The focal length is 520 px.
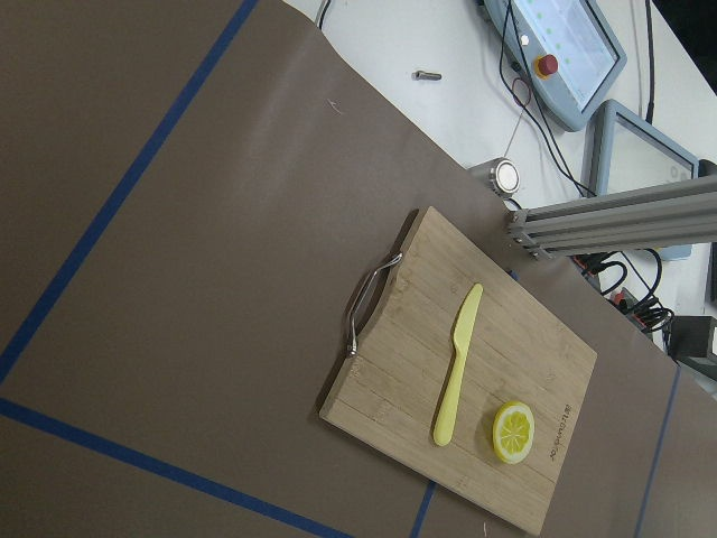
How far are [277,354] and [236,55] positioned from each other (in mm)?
263

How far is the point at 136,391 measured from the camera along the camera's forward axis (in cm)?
39.5

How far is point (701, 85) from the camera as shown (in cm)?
113.6

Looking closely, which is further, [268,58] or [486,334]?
[486,334]

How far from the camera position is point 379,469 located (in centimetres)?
50.8

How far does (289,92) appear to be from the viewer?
477mm

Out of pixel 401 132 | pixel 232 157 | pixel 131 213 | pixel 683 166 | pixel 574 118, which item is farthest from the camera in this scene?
pixel 683 166

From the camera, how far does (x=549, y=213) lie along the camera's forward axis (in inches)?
22.80

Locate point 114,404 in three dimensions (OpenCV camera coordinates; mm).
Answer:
(-181, 98, 386)

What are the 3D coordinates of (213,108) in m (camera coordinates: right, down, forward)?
(-0.122, -0.138, 0.438)

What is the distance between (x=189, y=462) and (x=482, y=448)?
12.08 inches

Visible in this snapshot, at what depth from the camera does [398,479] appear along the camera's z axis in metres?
0.519

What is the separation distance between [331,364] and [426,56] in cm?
45.4

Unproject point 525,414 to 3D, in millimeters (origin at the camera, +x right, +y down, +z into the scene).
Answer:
(183, 156, 572)

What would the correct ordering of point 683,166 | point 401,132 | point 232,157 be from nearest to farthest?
point 232,157 < point 401,132 < point 683,166

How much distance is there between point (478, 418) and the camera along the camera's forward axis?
1.837 feet

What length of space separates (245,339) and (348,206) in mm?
160

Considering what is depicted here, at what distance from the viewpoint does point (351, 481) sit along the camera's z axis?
490mm

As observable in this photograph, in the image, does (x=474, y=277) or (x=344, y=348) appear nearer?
(x=344, y=348)

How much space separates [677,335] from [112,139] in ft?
3.364

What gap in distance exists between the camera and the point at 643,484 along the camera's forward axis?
74.8 cm

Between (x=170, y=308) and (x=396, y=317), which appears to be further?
(x=396, y=317)

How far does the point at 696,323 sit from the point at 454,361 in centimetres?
69.1
